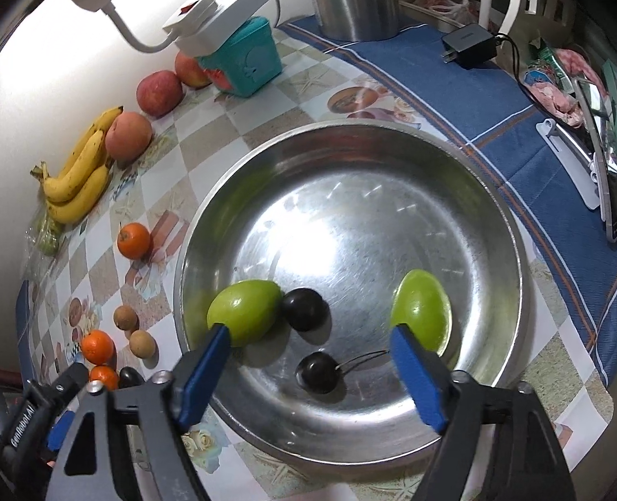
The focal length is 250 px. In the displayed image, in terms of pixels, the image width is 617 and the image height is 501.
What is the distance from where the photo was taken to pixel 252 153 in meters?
0.174

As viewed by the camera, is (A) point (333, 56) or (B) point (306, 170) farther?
(A) point (333, 56)

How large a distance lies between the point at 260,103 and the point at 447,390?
28.9 cm

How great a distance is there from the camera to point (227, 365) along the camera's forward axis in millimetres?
150

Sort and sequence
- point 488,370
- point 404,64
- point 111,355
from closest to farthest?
point 488,370 → point 111,355 → point 404,64

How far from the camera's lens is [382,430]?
11.9 cm

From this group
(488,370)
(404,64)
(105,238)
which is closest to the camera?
(488,370)

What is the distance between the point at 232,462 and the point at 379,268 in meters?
0.191

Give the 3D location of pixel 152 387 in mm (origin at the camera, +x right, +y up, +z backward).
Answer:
(-50, -43, -59)

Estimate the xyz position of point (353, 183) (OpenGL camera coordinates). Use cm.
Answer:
(3.4, 5.1, -18.3)

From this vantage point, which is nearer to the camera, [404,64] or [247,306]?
[247,306]

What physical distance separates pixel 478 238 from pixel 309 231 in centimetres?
12.1

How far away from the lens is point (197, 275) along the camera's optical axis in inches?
6.51

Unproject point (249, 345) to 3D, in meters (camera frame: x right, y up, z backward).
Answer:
(-0.042, -0.067, -0.163)

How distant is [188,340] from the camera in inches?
5.66

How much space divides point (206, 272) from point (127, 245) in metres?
0.098

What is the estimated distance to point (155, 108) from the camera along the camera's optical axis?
0.866 feet

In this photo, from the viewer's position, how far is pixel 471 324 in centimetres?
13.2

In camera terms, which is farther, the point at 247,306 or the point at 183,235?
the point at 183,235

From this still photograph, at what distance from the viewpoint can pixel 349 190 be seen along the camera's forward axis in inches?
7.18

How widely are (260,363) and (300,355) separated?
2.9cm

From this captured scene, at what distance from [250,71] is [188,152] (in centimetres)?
11.4

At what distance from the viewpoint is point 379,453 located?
103 millimetres
